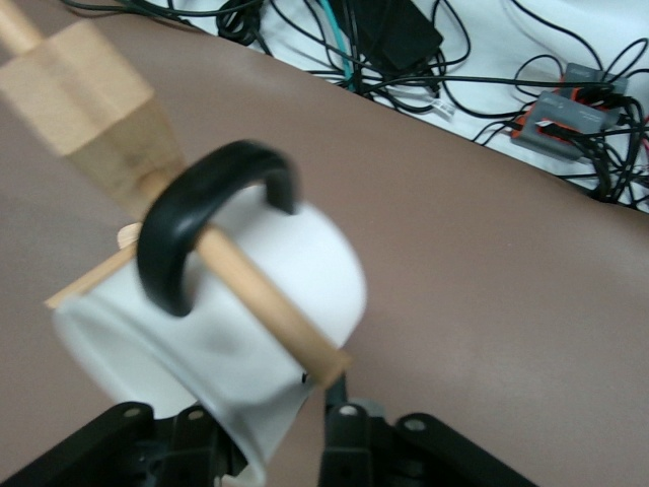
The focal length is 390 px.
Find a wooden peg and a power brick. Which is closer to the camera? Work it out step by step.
Wooden peg: at (269, 309), depth: about 10.3 cm
Power brick: at (424, 57), depth: about 50.5 cm
Depths: 10.3 < 50.5
Closer to the camera: wooden peg
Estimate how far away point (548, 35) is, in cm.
56.2
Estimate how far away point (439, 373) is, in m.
0.442
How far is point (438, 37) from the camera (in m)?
0.513
